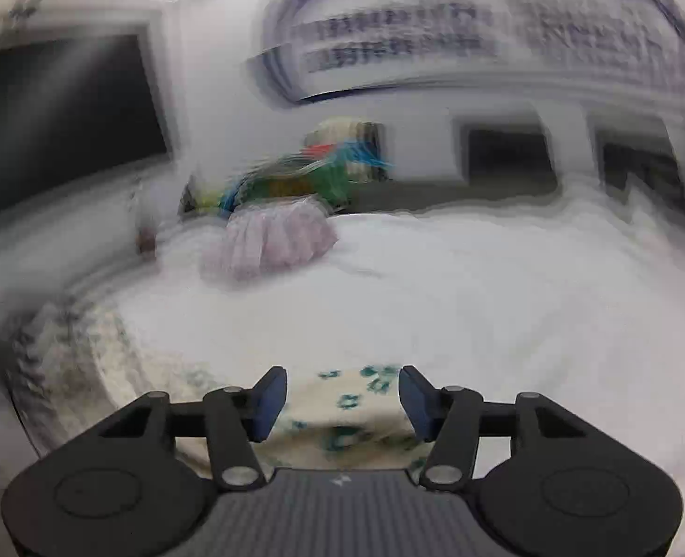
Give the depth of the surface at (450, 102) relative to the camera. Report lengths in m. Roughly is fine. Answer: Maybe 2.3 m.
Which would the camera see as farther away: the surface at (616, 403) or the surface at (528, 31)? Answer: Probably the surface at (528, 31).
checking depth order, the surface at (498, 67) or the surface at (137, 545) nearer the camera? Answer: That's the surface at (137, 545).
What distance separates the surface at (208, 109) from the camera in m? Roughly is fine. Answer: Its depth is about 2.8 m.
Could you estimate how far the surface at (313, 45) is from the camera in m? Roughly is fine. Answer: Its depth is about 2.4 m.
